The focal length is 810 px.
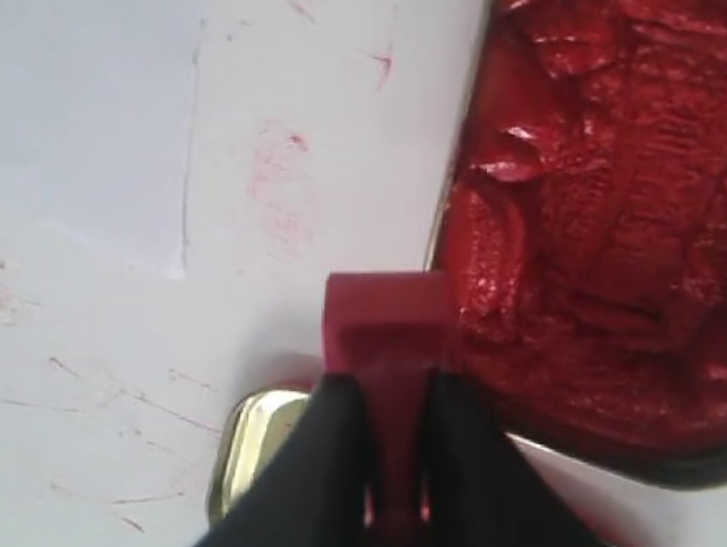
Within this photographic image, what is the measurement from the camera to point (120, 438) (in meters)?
0.291

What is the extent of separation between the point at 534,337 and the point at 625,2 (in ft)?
0.263

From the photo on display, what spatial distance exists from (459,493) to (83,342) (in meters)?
0.213

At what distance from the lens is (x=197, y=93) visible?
0.705ft

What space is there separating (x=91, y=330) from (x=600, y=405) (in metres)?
0.164

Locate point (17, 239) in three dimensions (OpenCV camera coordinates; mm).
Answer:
(-110, -11, 264)

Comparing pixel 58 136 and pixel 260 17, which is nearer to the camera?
pixel 260 17

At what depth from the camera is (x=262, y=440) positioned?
0.853 feet

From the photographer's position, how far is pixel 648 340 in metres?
0.193

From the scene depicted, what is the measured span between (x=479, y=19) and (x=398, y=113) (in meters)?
0.031

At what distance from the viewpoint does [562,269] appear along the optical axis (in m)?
0.193

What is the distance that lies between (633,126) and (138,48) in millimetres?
128

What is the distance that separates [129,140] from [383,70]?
0.080 m

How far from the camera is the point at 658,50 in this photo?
0.164 metres

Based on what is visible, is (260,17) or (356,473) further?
(260,17)

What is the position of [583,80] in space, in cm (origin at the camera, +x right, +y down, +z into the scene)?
(4.6, -4.1, 16.9)

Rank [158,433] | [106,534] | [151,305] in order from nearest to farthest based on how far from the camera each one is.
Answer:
1. [151,305]
2. [158,433]
3. [106,534]

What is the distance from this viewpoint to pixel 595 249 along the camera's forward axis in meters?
0.187

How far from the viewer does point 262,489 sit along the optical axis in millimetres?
86

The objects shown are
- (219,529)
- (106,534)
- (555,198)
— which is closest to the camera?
(219,529)

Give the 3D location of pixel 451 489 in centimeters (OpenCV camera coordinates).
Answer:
(1.0, 2.4, 9.3)

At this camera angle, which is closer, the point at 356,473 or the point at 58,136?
the point at 356,473

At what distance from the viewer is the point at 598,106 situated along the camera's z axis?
0.569 feet
